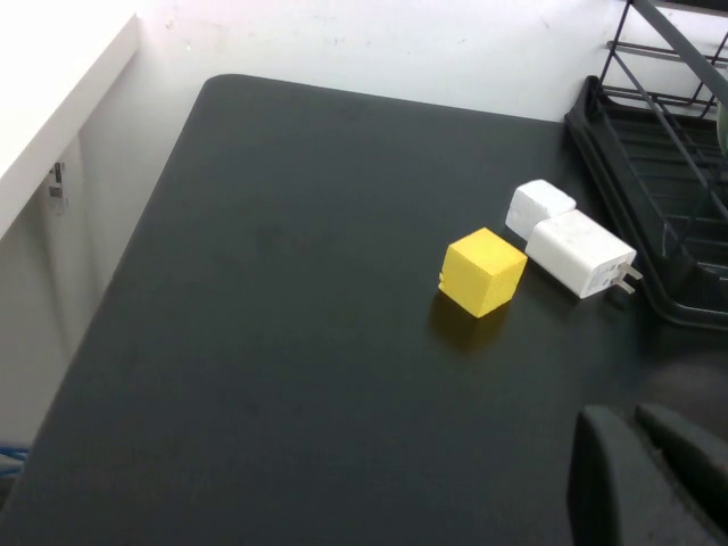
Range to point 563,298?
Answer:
465 mm from the camera.
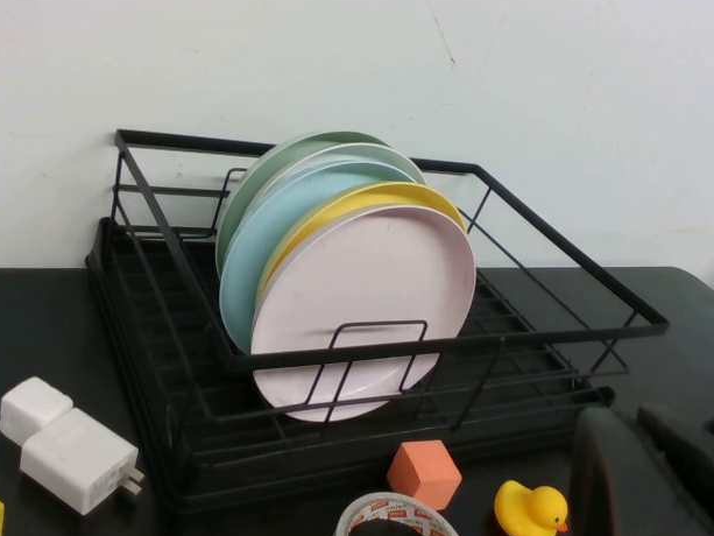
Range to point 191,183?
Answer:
710 mm from the camera.
